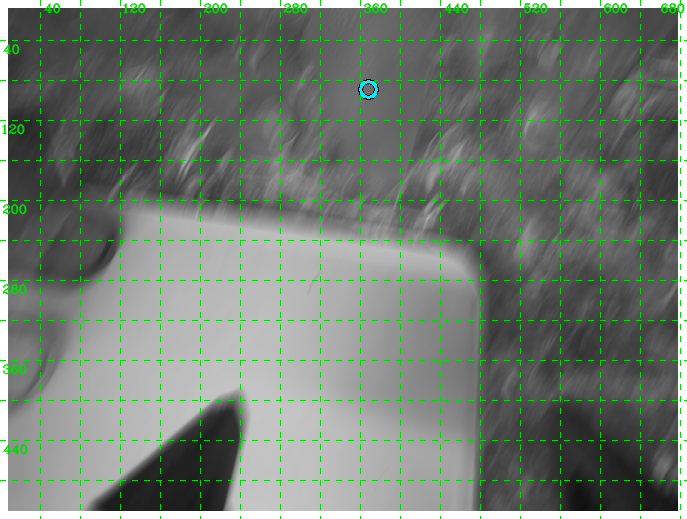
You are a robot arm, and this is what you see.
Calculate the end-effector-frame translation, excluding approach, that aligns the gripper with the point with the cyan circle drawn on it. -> 0.011 metres left, 0.078 metres up.
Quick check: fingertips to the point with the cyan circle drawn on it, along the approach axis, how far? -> 0.140 metres.
